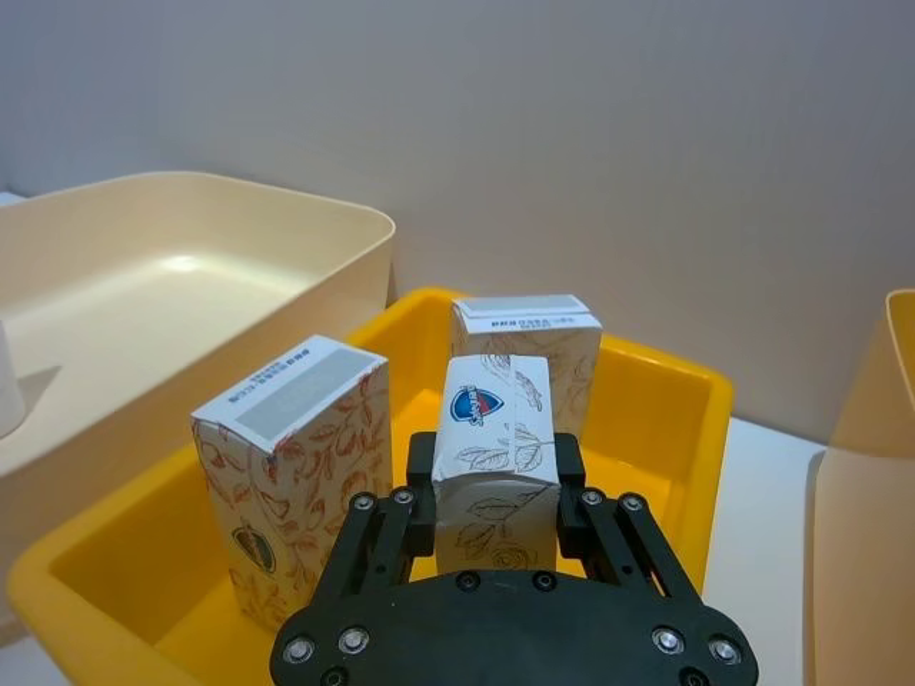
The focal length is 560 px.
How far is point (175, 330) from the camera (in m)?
0.41
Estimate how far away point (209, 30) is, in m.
0.42
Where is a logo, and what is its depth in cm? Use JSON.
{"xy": [472, 403], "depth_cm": 16.6}
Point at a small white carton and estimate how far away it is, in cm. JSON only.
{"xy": [493, 468], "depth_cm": 15.0}
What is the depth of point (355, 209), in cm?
42.8
